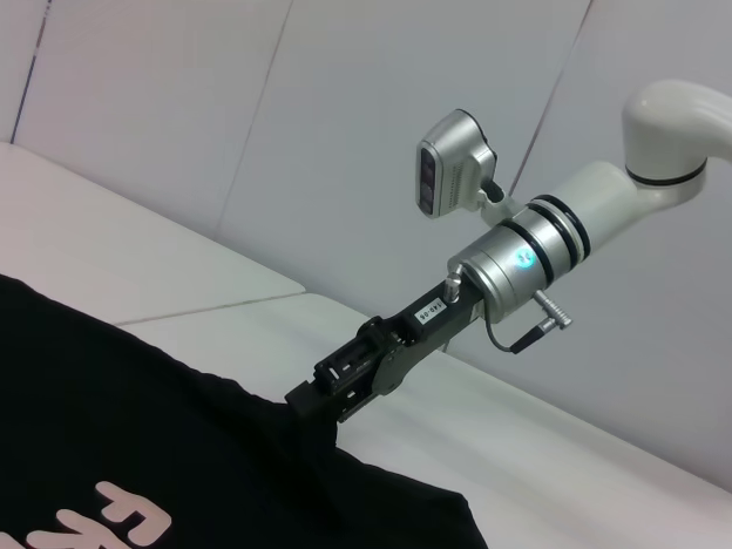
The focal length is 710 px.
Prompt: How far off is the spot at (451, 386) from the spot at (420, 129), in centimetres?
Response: Approx. 30.6 cm

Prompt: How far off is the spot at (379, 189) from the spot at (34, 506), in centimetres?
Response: Approx. 60.1 cm

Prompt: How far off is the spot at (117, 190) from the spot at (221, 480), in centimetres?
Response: Approx. 68.4 cm

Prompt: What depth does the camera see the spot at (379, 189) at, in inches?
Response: Approx. 34.6 in

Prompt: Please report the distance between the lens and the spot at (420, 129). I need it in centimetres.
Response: Approx. 85.2 cm

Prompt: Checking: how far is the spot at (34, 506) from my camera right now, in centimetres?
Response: Approx. 34.6 cm

